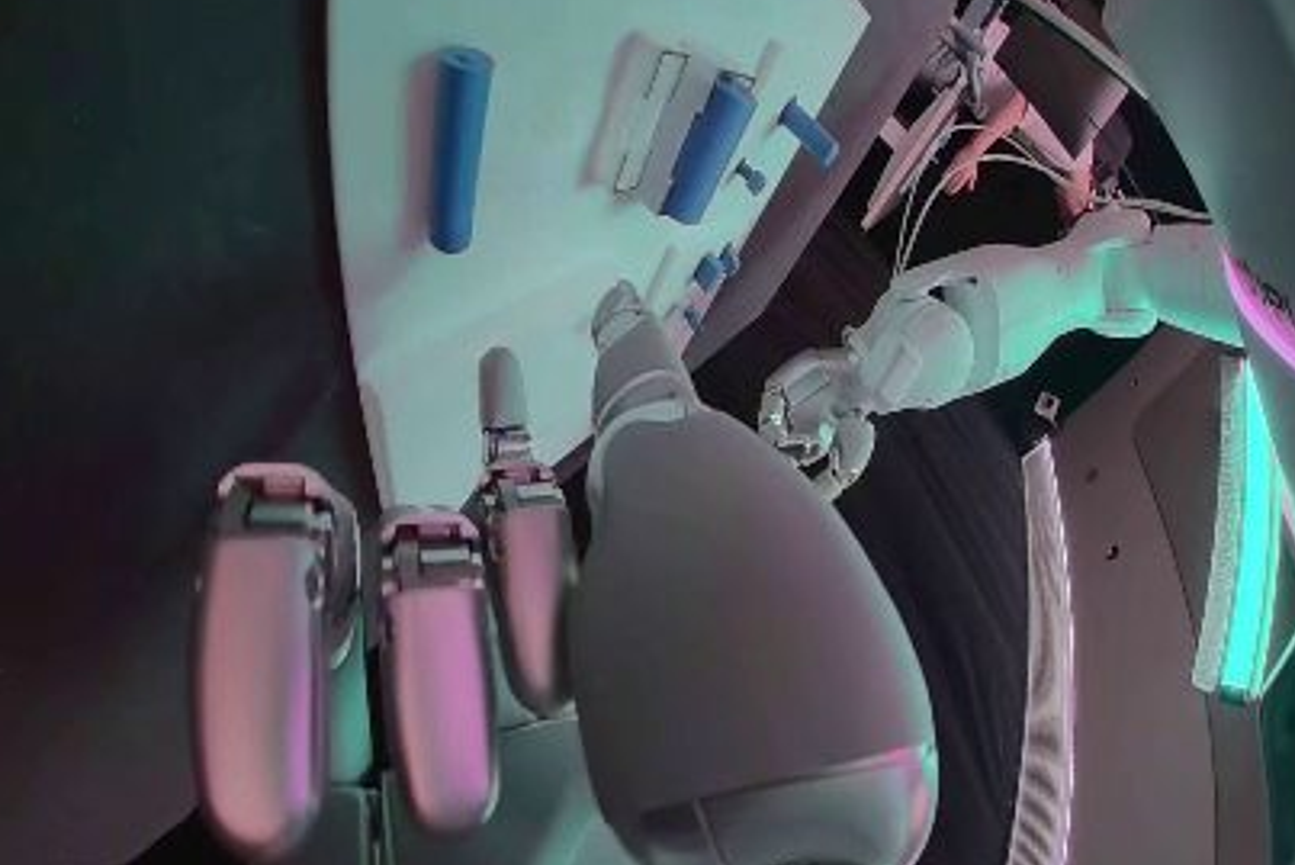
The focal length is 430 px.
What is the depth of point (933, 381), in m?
0.317
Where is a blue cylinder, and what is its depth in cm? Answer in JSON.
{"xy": [461, 75], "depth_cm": 8.8}
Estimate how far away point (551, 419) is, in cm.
33.2
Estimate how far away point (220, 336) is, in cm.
9.5
